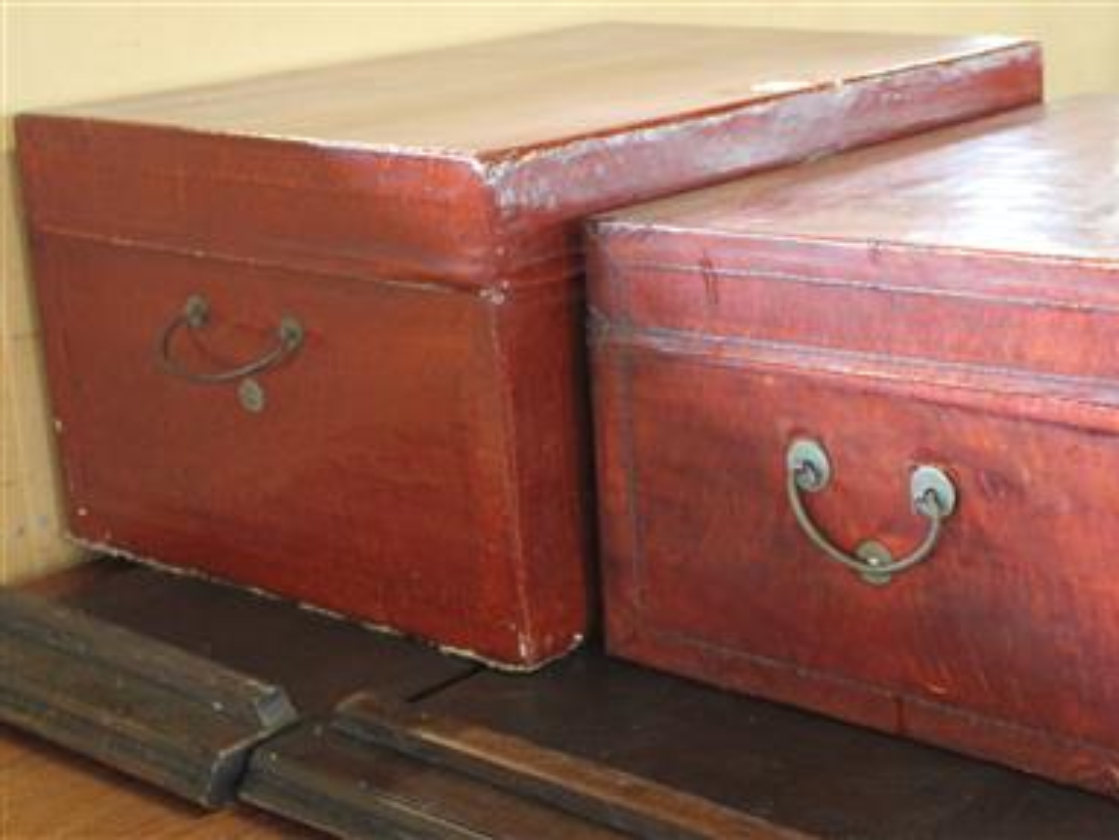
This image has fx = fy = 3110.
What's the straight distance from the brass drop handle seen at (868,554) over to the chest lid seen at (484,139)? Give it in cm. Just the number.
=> 43
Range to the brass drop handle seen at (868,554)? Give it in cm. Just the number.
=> 219
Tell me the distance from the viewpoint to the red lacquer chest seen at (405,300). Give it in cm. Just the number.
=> 231
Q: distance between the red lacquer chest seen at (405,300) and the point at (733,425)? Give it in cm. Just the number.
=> 27
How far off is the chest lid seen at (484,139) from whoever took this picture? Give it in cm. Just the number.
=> 229
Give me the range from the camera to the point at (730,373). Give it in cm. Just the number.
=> 223
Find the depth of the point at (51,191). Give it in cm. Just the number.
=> 252
